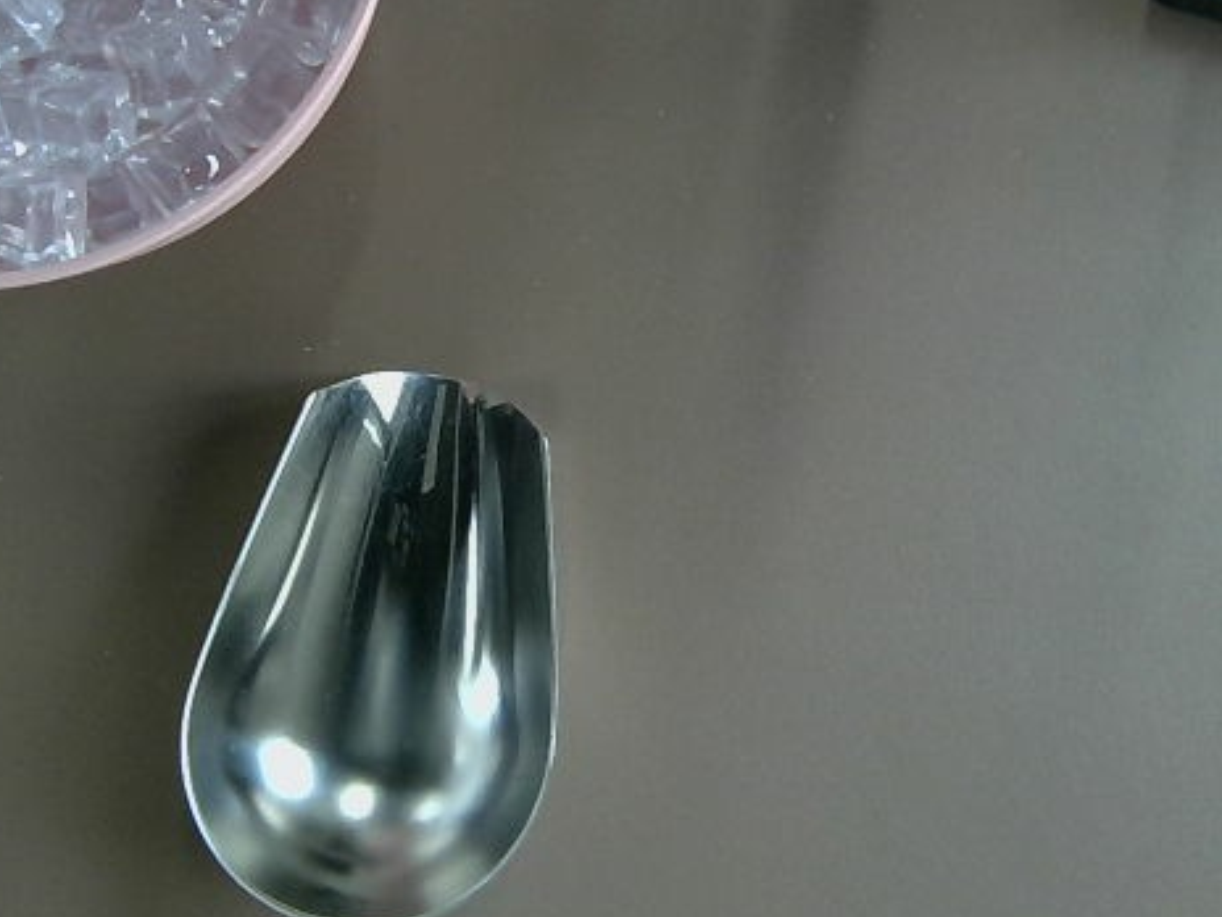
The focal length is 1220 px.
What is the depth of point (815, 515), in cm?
36.3
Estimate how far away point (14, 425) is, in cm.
36.4
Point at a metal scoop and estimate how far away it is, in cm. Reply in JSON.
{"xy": [370, 699], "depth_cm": 33.4}
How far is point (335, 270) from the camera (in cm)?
36.7
